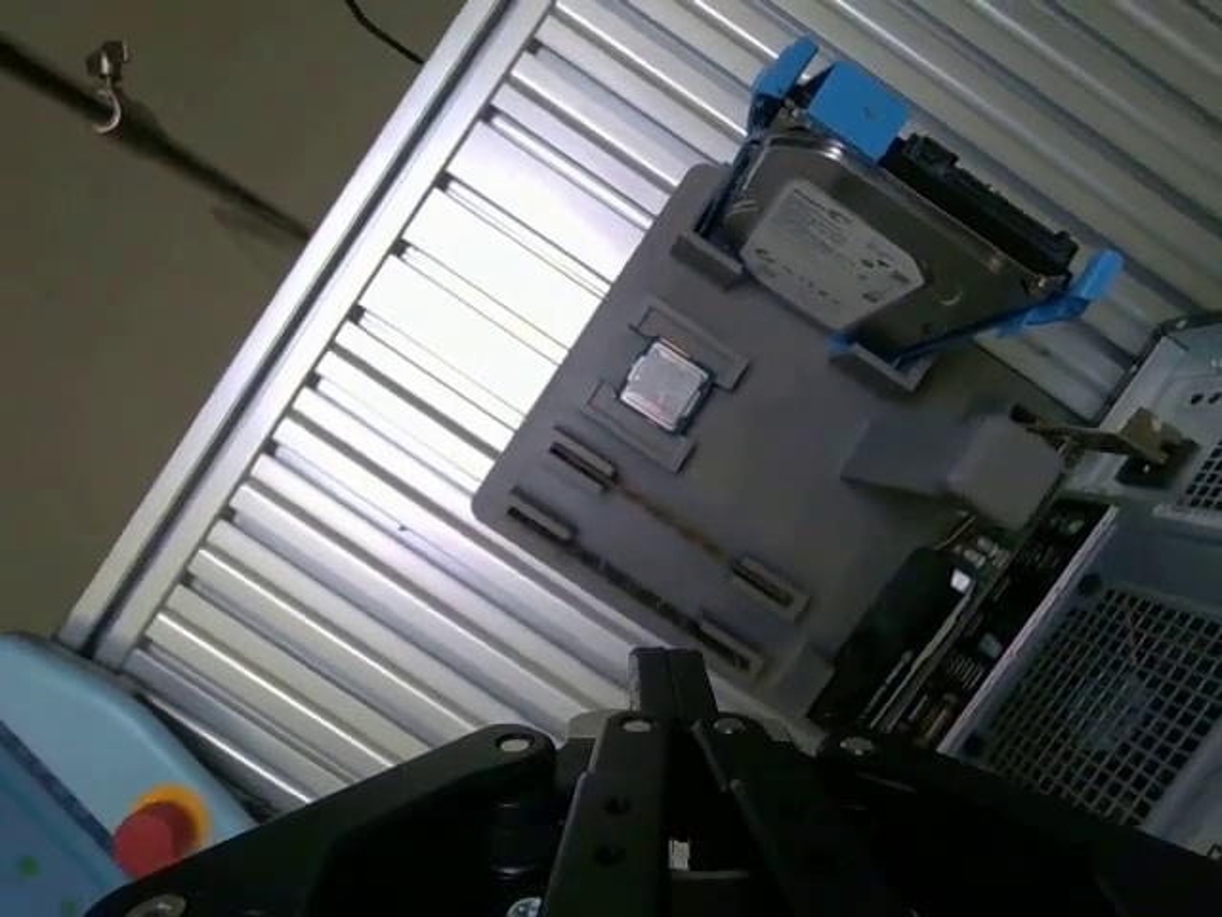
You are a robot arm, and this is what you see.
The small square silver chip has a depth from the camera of 14.0 inches.
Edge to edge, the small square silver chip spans 1.4 inches.
